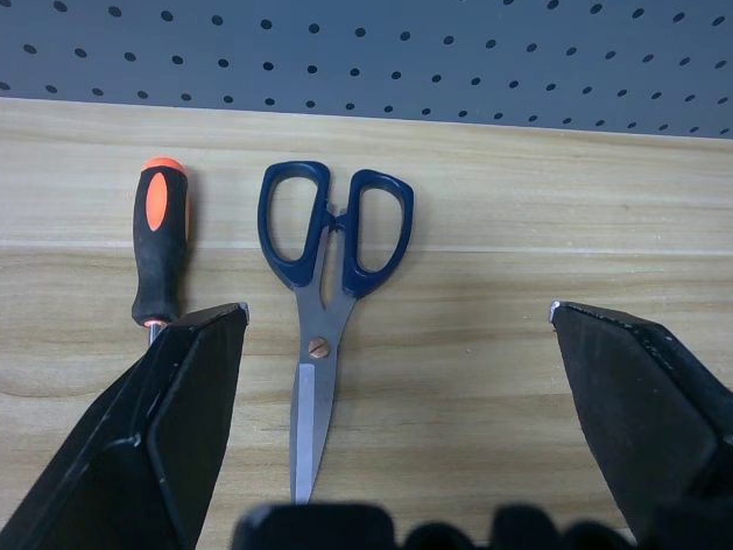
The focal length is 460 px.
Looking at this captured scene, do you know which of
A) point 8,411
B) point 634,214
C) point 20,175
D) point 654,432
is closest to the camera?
point 654,432

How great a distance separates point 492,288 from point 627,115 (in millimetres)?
169

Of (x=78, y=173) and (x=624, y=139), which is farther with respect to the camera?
(x=624, y=139)

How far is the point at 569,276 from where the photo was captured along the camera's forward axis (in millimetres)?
247

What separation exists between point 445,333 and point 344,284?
5.4 centimetres

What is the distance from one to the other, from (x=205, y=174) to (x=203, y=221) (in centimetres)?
3.0

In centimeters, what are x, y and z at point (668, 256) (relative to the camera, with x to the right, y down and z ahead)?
(17.4, -1.0, 26.4)

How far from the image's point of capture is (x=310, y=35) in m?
0.239

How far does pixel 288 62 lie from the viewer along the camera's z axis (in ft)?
0.824

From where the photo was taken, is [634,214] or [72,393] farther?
[634,214]

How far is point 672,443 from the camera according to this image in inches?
2.62

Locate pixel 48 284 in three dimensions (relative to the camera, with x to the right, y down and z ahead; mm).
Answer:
(-146, 5, 208)

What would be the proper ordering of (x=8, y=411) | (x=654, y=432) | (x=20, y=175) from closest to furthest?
(x=654, y=432) → (x=8, y=411) → (x=20, y=175)

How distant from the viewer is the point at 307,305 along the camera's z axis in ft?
0.696

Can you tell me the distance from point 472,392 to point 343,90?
0.183 m

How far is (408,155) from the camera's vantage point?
0.890 ft

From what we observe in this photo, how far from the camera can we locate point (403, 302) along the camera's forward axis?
227mm

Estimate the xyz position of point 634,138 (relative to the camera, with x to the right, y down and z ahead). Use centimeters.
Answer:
(18.3, -9.3, 31.2)

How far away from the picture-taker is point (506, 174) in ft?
0.904

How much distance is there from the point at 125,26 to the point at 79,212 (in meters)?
0.097

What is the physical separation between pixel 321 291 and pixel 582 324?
0.472 ft

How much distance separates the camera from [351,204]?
241 mm

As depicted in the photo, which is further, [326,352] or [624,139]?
[624,139]
